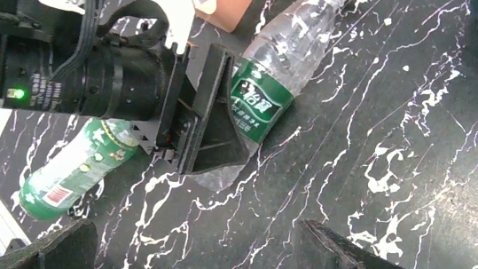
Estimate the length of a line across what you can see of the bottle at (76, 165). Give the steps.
Physical size ≈ 5.7 cm
Edges: (62, 149), (93, 186)
Apparent size = sqrt((93 - 62)^2 + (186 - 149)^2) = 48 px
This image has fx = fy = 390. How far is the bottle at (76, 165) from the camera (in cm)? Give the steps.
Depth = focal length * physical size / apparent size = 390 * 5.7 / 48 = 46.3 cm
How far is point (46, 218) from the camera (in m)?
0.500
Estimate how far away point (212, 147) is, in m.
0.318
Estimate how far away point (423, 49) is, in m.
0.321
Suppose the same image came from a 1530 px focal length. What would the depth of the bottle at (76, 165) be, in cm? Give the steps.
Depth = focal length * physical size / apparent size = 1530 * 5.7 / 48 = 181.7 cm
